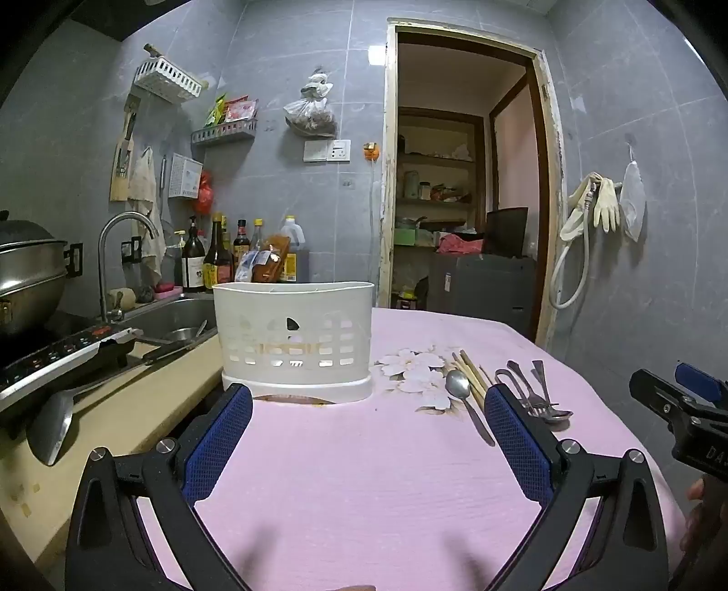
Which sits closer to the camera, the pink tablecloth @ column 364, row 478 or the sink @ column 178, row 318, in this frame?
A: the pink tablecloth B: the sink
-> A
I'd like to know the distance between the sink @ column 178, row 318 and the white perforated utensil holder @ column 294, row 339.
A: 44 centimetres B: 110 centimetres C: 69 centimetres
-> C
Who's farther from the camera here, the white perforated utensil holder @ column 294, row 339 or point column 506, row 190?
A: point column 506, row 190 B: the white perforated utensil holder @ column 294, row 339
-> A
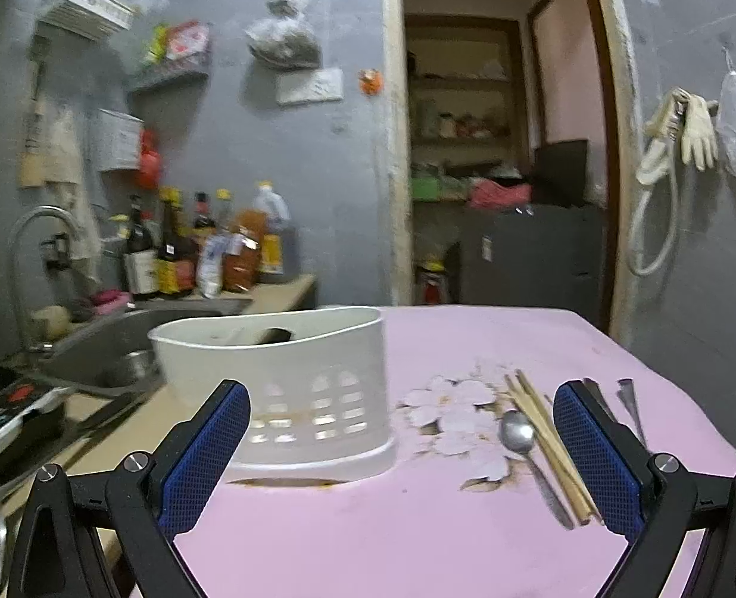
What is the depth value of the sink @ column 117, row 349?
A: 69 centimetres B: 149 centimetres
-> A
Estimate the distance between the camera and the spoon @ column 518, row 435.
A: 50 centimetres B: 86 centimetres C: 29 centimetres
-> C
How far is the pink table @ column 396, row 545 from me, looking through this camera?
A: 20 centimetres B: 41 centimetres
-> A
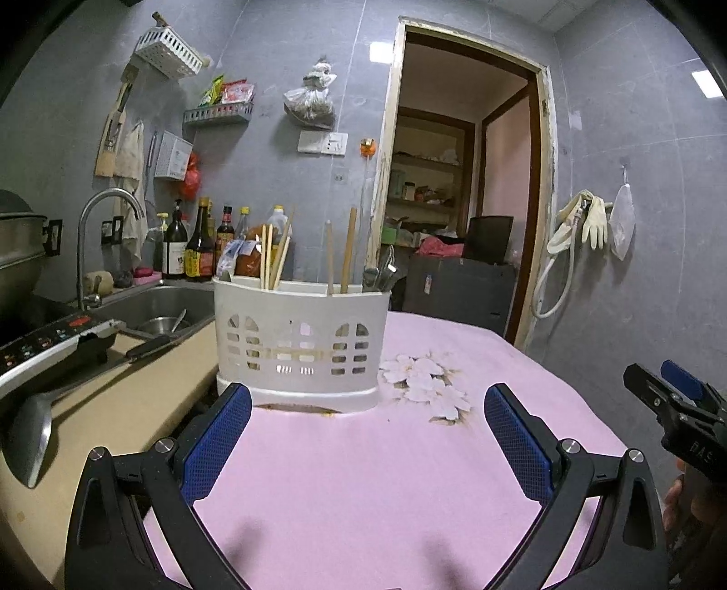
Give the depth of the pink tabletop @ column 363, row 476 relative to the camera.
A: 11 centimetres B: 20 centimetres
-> B
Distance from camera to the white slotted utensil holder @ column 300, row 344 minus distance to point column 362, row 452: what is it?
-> 3 centimetres
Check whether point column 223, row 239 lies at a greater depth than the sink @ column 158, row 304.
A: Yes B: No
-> A
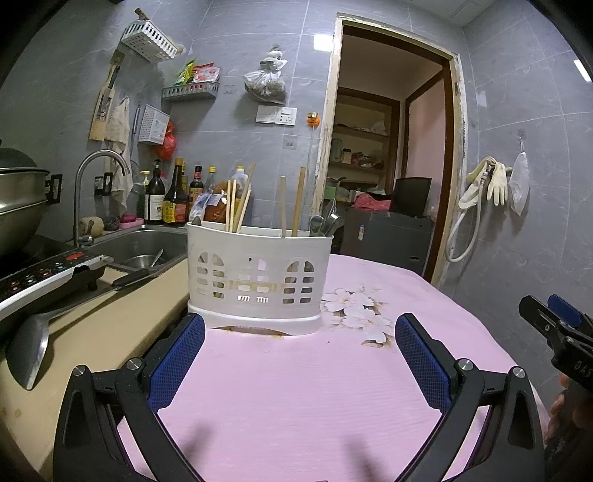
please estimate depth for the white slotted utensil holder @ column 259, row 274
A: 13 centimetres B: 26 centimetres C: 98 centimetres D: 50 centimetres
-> B
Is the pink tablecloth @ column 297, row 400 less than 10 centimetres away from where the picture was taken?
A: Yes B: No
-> B
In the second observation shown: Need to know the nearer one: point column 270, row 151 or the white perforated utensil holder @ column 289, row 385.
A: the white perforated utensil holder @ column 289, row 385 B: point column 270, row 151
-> A
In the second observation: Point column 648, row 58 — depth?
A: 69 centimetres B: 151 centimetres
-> A
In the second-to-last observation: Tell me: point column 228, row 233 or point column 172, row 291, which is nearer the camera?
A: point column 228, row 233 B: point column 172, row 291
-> B
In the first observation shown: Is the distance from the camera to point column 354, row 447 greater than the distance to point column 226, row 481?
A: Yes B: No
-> A
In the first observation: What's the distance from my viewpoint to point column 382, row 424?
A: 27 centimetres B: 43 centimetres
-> A
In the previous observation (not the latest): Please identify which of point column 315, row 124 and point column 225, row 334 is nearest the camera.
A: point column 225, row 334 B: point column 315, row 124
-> A
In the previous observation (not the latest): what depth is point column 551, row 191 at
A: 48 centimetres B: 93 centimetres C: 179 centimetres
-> B
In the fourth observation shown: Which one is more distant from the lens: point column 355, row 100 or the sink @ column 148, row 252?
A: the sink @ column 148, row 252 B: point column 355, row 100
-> B
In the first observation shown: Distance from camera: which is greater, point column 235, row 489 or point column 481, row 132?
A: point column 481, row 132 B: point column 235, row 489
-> A
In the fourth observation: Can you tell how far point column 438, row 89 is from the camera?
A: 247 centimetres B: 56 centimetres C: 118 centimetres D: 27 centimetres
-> C
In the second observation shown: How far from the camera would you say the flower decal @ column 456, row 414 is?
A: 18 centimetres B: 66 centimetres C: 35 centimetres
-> C
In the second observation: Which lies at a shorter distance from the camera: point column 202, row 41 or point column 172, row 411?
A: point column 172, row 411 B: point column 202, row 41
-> A
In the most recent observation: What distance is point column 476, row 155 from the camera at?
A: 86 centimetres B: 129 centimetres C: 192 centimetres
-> A
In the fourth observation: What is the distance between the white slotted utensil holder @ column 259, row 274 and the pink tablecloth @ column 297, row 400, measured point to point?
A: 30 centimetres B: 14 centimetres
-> B
